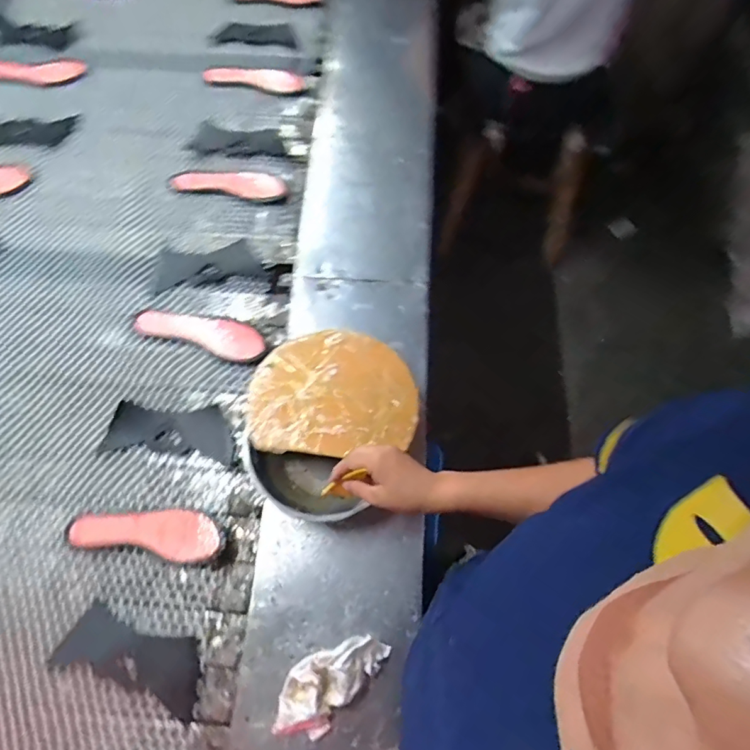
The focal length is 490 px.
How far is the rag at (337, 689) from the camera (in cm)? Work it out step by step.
Endpoints: (366, 634), (280, 735)
True size ≈ 16.6 cm
Size in the image = sqrt((366 - 280)^2 + (735 - 634)^2) = 133 px
Distance = focal length * true size / size in the image = 490 * 16.6 / 133 = 61.2 cm
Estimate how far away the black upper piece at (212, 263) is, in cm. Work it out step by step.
Endpoints: (150, 289), (267, 271)
True size ≈ 22.1 cm
Size in the image = sqrt((267 - 150)^2 + (289 - 271)^2) = 118 px
Distance = focal length * true size / size in the image = 490 * 22.1 / 118 = 91.8 cm
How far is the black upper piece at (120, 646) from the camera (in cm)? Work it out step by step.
Endpoints: (62, 640), (197, 697)
True size ≈ 20.0 cm
Size in the image = sqrt((197 - 62)^2 + (697 - 640)^2) = 147 px
Distance = focal length * true size / size in the image = 490 * 20.0 / 147 = 66.7 cm
